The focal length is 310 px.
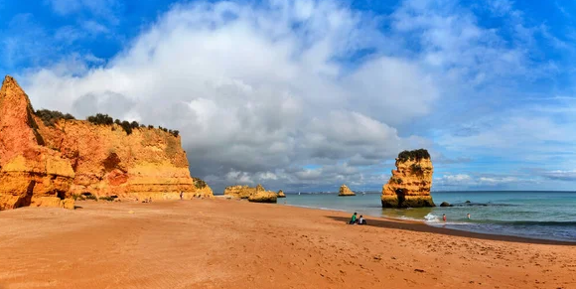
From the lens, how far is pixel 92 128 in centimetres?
3218

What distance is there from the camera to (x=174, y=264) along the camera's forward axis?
24.5 feet

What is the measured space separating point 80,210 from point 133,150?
19.1 meters

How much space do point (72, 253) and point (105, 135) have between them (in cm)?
2950

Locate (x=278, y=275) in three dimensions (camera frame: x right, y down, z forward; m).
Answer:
(-0.22, 3.06, 7.15)

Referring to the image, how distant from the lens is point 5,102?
16.3 meters

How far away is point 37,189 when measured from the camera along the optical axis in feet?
50.1

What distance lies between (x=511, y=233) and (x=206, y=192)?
4906cm

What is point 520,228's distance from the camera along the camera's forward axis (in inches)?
924

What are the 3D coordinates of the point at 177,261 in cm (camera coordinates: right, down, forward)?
(-281, 297, 779)

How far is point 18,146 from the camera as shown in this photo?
15.4m

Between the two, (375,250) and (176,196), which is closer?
(375,250)

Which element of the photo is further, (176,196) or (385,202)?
(385,202)

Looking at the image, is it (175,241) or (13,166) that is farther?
(13,166)

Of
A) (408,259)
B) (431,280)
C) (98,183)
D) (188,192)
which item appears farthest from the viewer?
(188,192)

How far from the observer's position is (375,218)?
94.2 feet

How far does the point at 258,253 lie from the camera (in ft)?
31.0

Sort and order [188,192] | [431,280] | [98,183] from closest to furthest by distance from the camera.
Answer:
[431,280], [98,183], [188,192]

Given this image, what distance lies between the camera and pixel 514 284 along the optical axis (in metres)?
7.91

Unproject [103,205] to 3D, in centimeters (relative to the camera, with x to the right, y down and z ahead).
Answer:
(-1402, 462, 2349)

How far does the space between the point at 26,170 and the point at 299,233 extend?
13.2 m

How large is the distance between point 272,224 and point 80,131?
24.5m

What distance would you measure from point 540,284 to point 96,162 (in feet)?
116
